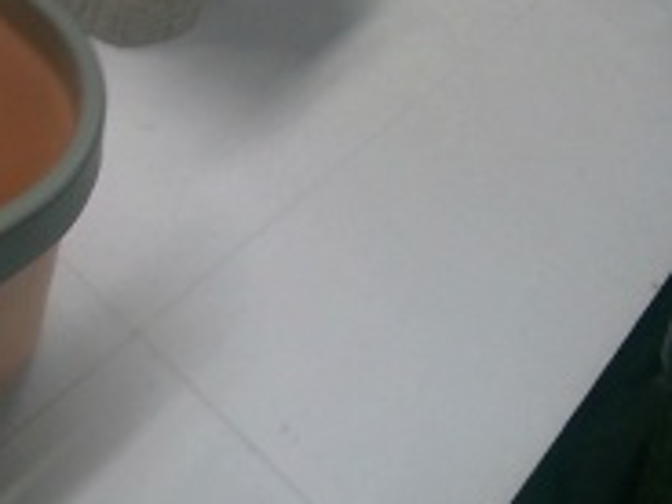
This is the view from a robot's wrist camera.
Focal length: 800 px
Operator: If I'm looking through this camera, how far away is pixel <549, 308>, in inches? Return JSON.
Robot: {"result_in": 10.8}
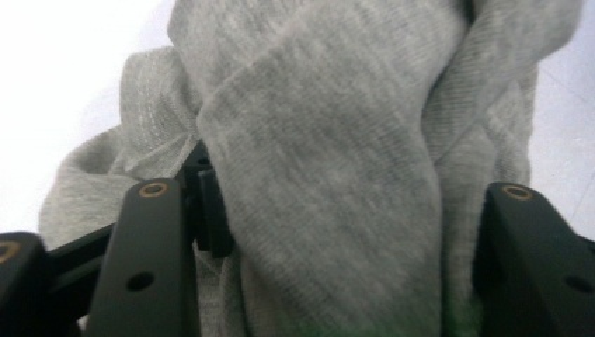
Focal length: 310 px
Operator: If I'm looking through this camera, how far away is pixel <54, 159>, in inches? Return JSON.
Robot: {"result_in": 5.6}
